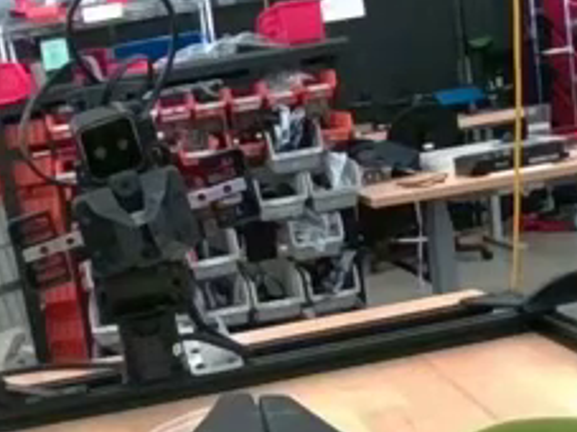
From the camera's viewpoint, is the spot at pixel 529,349 closer in than the spot at pixel 329,118?
Yep.
Distance from the spot at pixel 491,318 to the spot at pixel 329,118 in centimetres? Just the number.
156
From the camera, how far is the spot at pixel 148,240 in centimetres? Just the number.
58
Okay, the spot at pixel 324,59 versus the spot at pixel 491,87: which one's closer to the camera?
spot at pixel 324,59
What depth does the camera see the spot at pixel 362,196 at in centimetres? Just the number.
235
30 cm: is the spot at pixel 491,318 farther than that from the camera?
Yep.
